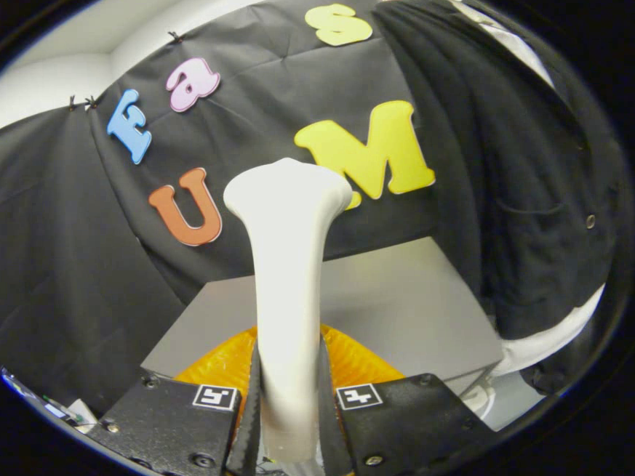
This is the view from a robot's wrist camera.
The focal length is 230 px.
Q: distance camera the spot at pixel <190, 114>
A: 55.6 centimetres
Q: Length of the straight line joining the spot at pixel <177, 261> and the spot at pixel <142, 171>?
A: 43.0 centimetres
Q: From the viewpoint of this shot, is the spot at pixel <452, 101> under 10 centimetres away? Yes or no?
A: no
